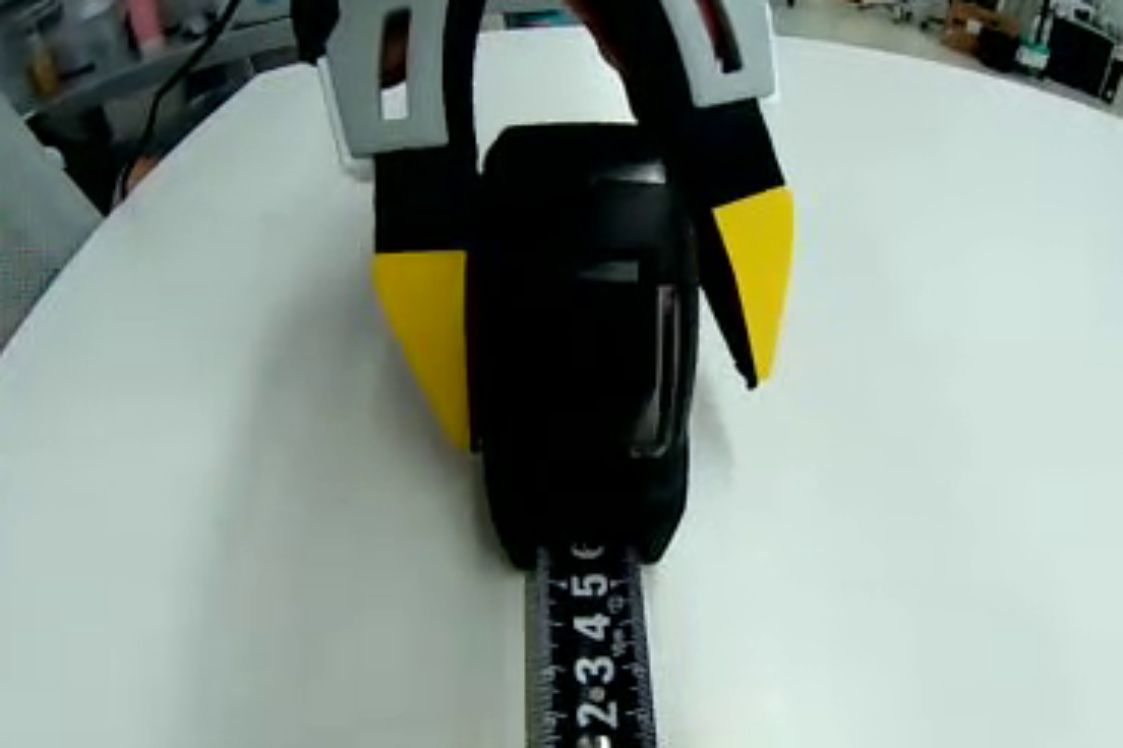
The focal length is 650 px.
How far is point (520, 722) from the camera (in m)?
0.13
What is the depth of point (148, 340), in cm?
21.5
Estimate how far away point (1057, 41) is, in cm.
294.0
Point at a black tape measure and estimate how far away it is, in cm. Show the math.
Pixel: (593, 734)
Edge pixels: (532, 691), (648, 680)
Size in the image = sqrt((648 - 532)^2 + (691 - 680)^2) = 117 px
Physical size: about 2.3 cm
Distance = focal length * physical size / size in the image = 650 * 2.3 / 117 = 12.8 cm
